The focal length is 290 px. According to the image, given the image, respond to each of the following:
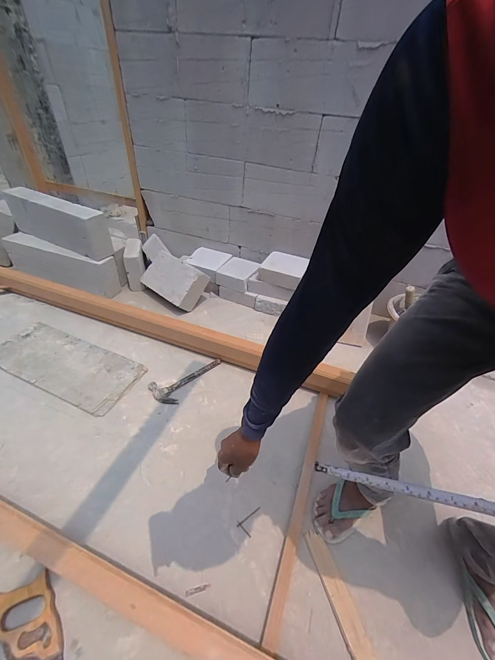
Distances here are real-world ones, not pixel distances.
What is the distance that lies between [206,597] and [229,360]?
661mm

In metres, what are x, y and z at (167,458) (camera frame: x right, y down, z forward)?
(-0.234, 0.374, 0.837)

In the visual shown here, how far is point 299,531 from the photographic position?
28.42 inches

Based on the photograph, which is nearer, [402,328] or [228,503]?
[402,328]

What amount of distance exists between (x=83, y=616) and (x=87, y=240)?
127.7 centimetres

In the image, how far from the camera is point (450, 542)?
72.7 cm

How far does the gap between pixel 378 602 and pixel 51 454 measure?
90.9cm

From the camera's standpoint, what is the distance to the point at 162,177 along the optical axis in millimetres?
1366

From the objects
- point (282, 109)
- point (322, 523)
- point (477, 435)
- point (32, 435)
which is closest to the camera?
point (322, 523)

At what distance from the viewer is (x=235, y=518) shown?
742 millimetres

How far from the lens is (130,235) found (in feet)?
6.42

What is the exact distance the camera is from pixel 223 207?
1361 mm

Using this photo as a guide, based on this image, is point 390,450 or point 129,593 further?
point 129,593

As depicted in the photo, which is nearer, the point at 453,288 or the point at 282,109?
the point at 453,288

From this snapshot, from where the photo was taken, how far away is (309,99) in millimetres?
1027

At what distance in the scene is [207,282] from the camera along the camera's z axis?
135.4 cm

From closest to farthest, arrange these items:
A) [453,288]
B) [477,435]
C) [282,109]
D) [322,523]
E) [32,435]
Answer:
[453,288] < [322,523] < [32,435] < [477,435] < [282,109]

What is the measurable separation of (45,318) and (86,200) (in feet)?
3.03

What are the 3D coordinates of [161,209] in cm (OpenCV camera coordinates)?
(-44.8, -62.6, 149.1)

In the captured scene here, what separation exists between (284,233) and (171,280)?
560mm

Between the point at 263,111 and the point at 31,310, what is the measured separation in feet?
4.21

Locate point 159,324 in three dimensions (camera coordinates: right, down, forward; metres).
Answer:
(-0.344, -0.022, 1.122)

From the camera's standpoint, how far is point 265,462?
0.85 meters
